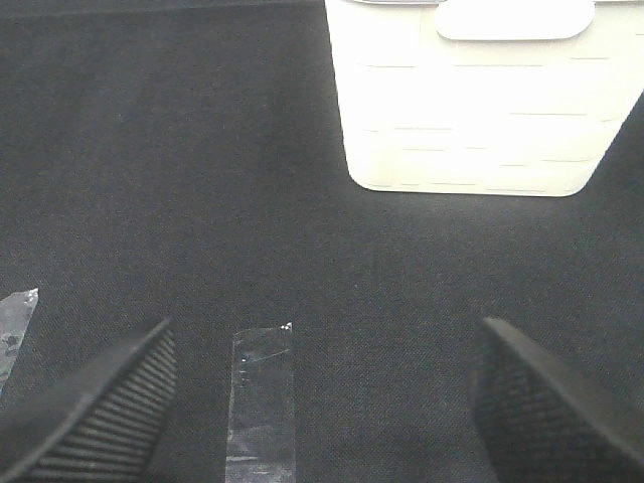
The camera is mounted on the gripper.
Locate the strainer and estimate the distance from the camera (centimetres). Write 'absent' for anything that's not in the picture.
absent
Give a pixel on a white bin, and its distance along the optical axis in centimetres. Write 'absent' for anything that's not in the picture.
column 463, row 112, 37.6 centimetres
